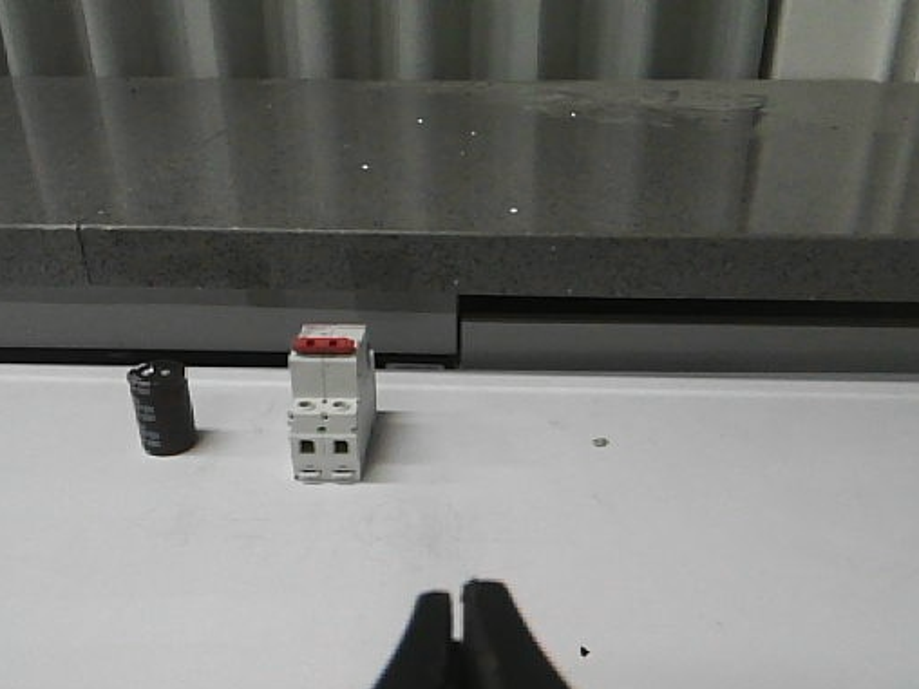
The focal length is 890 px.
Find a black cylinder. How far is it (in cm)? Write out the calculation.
Pixel: (160, 407)
Endpoints: (153, 362), (172, 454)
Size in pixels = √((172 − 153)² + (454 − 362)²) = 94 px
Physical size ≈ 5.1 cm
Depth = focal length × physical size / size in pixels = 890 × 5.1 / 94 = 48.3 cm
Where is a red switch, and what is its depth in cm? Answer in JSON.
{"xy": [330, 404], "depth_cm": 45.6}
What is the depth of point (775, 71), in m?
1.047
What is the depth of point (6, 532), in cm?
43.2
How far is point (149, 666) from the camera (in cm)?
35.4
